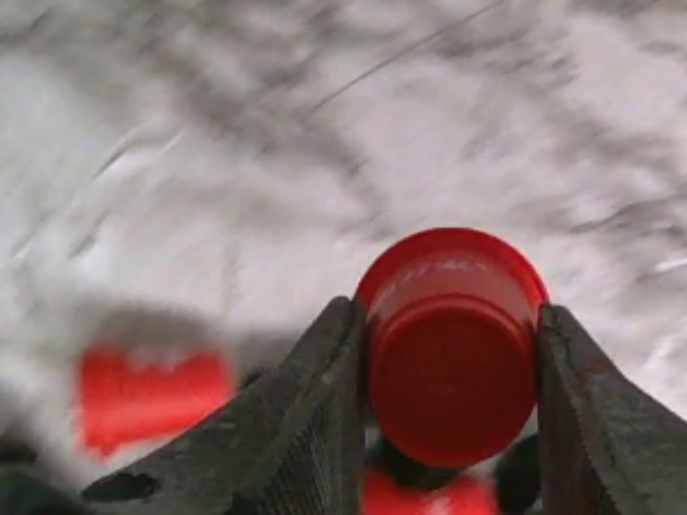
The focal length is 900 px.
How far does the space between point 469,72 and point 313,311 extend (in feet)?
0.34

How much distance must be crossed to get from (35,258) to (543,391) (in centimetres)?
21.6

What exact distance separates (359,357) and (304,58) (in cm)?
20.9

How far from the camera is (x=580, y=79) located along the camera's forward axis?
0.33 meters

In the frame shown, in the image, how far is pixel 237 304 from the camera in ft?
1.02

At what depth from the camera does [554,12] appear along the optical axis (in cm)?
33.4

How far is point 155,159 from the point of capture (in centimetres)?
30.9

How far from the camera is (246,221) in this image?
12.32 inches

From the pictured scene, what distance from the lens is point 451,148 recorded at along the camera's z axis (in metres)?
0.33

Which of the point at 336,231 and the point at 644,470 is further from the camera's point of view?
the point at 336,231

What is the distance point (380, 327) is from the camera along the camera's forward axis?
0.431ft

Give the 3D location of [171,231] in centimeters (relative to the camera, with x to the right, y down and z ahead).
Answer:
(-5.6, -0.9, 30.9)

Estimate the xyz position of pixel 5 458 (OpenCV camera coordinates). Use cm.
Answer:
(-10.4, 6.2, 29.8)

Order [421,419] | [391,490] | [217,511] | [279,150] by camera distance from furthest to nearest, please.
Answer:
1. [279,150]
2. [391,490]
3. [421,419]
4. [217,511]

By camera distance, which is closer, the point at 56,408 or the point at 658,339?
the point at 56,408

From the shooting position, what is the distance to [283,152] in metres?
0.32

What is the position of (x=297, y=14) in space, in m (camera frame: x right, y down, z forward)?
(-0.016, -0.086, 0.319)

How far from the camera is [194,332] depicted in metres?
0.31

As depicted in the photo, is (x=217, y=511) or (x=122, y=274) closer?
(x=217, y=511)

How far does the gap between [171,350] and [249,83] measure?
94mm

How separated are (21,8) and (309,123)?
100mm

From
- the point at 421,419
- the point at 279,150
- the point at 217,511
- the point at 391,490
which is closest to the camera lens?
the point at 217,511

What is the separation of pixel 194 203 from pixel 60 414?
0.08 meters
